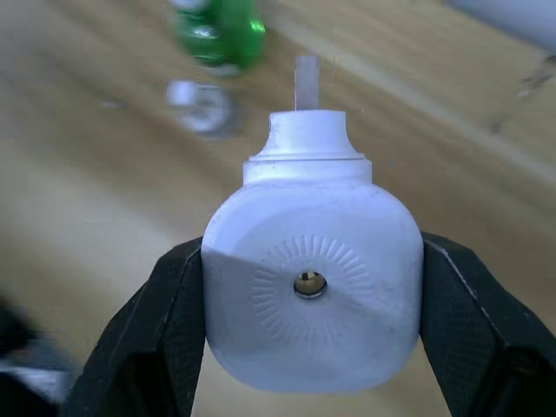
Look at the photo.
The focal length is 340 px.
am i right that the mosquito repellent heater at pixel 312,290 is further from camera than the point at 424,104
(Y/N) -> N
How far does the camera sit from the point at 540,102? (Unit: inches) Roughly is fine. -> Around 6in.
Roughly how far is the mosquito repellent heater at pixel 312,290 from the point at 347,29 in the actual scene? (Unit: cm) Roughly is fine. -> I'd say 15cm.
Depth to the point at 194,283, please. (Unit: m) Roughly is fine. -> Around 0.08m.
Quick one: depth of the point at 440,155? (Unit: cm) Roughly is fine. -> The camera is 17cm from the point at 440,155.
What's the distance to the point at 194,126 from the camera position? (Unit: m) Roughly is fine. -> Around 0.19m.
